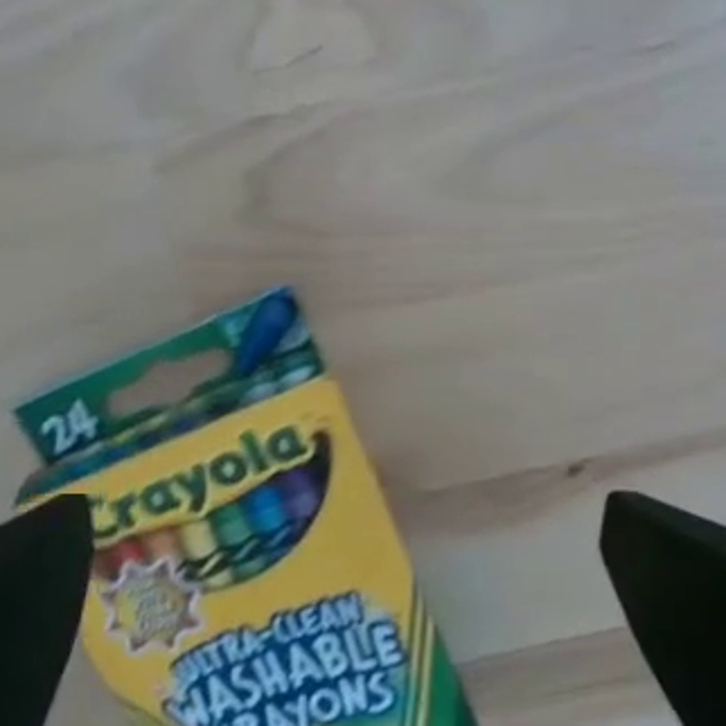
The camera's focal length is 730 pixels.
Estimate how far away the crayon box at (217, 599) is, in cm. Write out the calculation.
True size ~ 7.5 cm
Opposite edges: (90, 655), (393, 523)
Size in pixels = sqrt((393 - 90)**2 + (655 - 523)**2) = 331 px
Distance from the camera = focal length * true size / size in pixels = 730 * 7.5 / 331 = 16.5 cm
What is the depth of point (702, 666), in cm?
8.6
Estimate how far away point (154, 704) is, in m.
0.166
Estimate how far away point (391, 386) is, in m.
0.179
